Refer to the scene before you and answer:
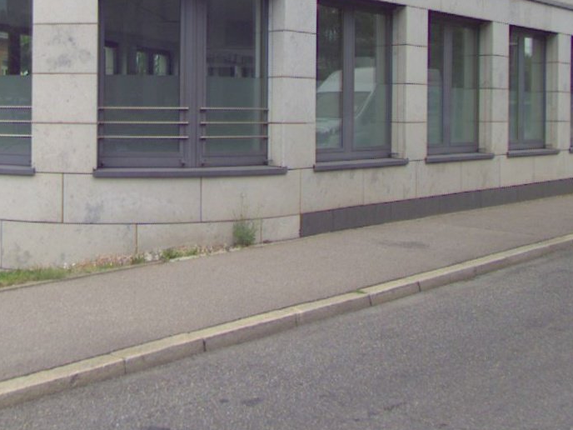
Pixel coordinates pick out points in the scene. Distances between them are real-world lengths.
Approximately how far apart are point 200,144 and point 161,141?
16.4 inches

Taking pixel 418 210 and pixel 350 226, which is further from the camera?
pixel 418 210

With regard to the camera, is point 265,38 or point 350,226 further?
point 350,226

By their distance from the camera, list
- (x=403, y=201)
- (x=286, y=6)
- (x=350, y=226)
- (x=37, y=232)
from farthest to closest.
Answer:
(x=403, y=201)
(x=350, y=226)
(x=286, y=6)
(x=37, y=232)

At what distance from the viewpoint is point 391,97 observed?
11674 millimetres

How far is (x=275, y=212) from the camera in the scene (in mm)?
9384

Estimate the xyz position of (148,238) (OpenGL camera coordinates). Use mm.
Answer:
(-1410, -256, -8588)

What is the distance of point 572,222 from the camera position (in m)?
11.8

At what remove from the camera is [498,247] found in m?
9.49

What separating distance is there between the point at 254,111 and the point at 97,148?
197cm

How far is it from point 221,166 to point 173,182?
54cm

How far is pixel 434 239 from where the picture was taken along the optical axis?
32.1 ft

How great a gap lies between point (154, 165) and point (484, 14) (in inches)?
278

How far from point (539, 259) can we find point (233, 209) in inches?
123

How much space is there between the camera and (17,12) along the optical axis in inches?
331

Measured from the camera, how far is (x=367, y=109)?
11223 millimetres

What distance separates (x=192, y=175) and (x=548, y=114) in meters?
9.27

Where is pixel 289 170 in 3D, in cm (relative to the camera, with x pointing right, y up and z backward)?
(2, 48, -952)

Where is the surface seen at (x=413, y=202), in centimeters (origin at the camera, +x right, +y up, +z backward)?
(161, 19, -1178)

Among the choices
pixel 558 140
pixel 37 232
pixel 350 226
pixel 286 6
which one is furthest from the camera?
pixel 558 140

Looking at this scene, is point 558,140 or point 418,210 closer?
point 418,210

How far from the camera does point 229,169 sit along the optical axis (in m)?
8.86

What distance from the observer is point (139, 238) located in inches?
337
